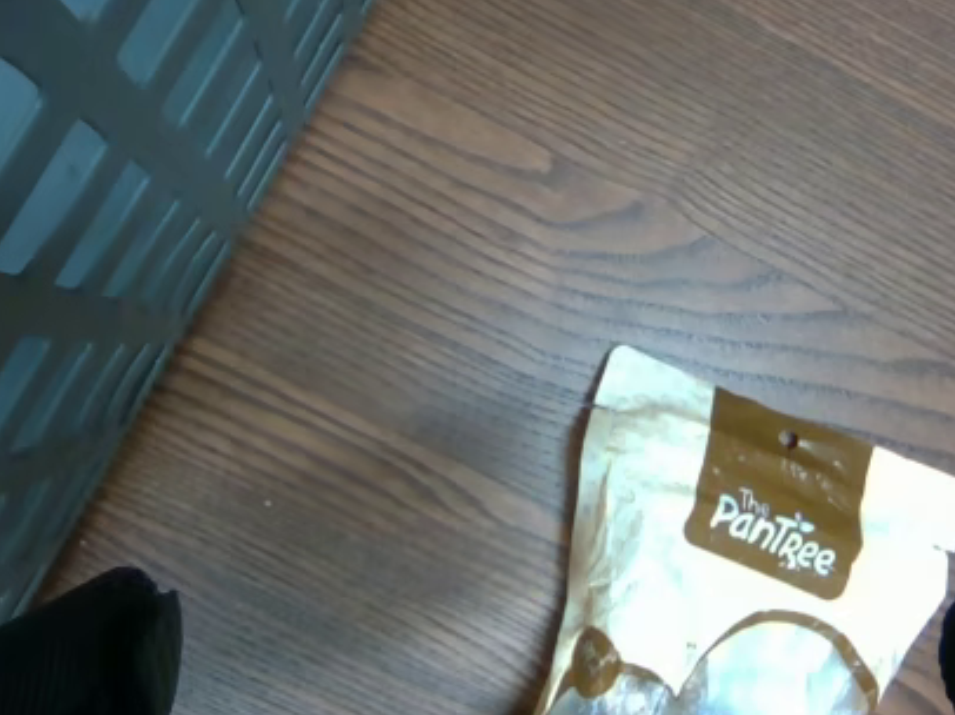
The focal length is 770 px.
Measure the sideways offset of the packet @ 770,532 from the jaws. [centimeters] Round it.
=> right 9
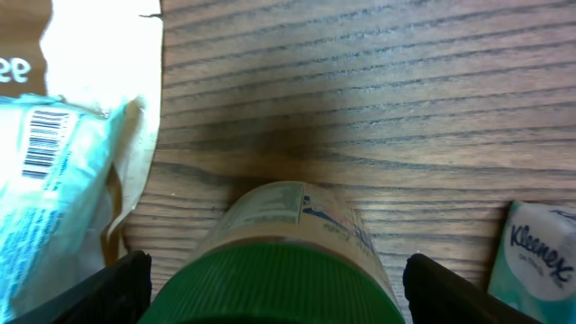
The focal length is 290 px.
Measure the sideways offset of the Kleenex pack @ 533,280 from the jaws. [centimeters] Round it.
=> right 8
